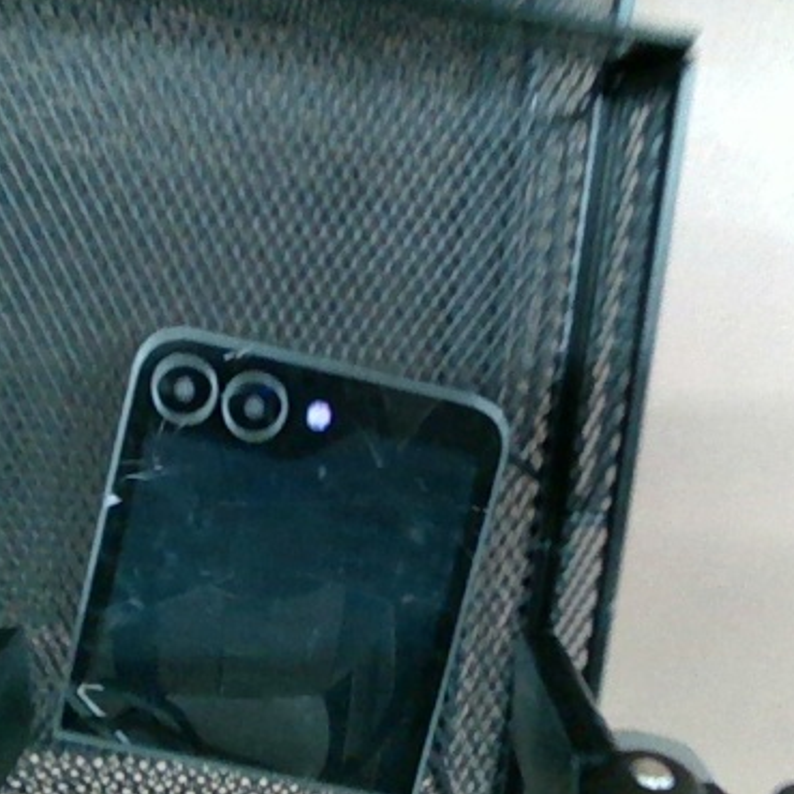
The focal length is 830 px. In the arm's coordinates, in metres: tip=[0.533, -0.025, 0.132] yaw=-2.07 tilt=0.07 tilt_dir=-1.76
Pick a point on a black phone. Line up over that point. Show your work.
Black phone: at (282, 586)
Spot straight below the gripper: (278, 653)
Offset right in the picture: about 0.000 m
Offset up in the picture: about 0.016 m
Picture right, in the arm's axes = (cos(yaw), sin(yaw)) = (cos(-2.07), sin(-2.07)) = (-0.479, -0.878)
Picture up, in the arm's axes = (-sin(yaw), cos(yaw)) = (0.878, -0.479)
Move = offset right * picture right + offset up * picture up = 0.000 * (-0.479, -0.878) + 0.016 * (0.878, -0.479) = (0.014, -0.008) m
Goal = tip + move = (0.533, -0.025) + (0.014, -0.008) = (0.547, -0.033) m
Distance to move = sqrt(0.014^2 + (-0.008)^2) = 0.016 m
Lined up before the move (within 0.02 m)? 0.016 < 0.02, so yes
